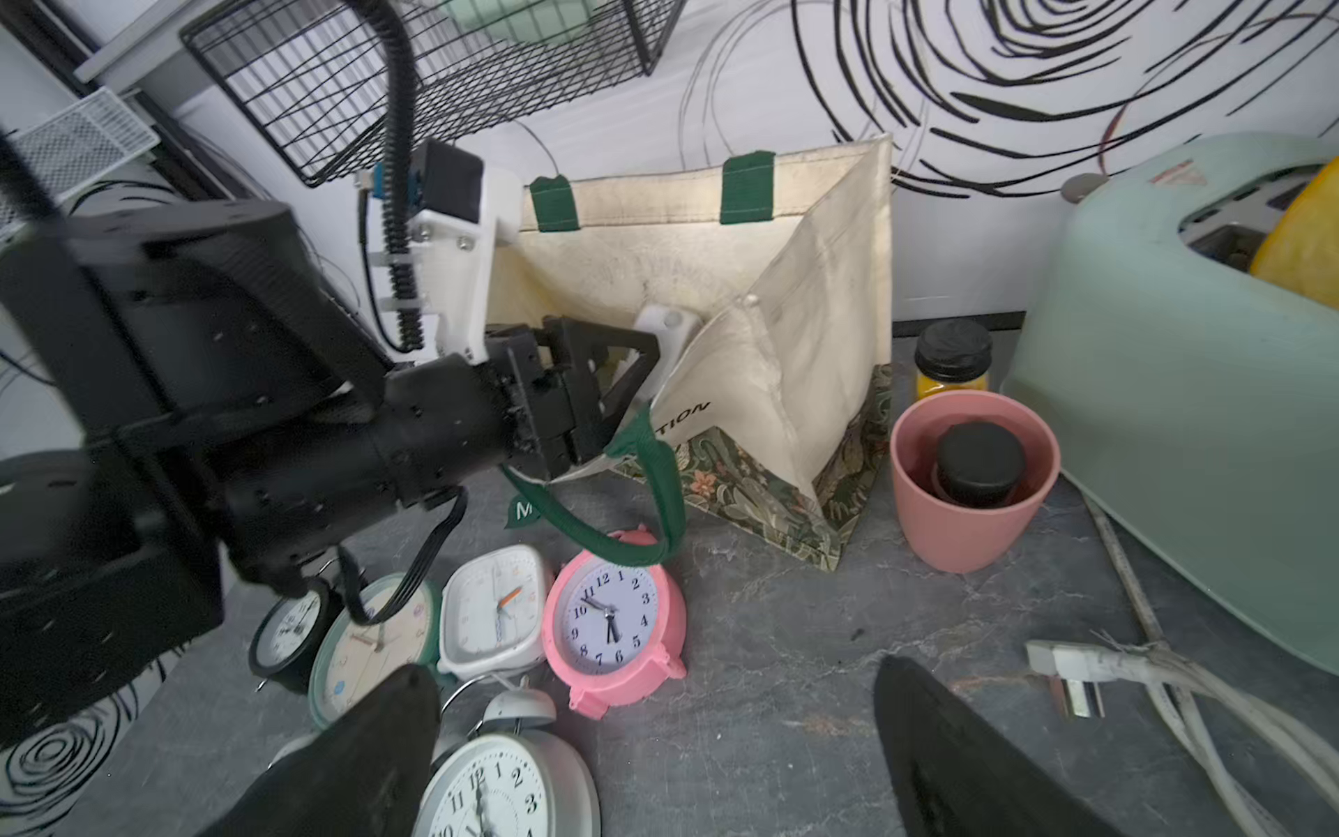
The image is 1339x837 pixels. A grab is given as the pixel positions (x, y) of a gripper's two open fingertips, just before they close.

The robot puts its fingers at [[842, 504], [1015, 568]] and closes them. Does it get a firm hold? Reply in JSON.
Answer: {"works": false, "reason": "slips"}

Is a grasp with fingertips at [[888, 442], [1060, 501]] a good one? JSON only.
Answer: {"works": true}

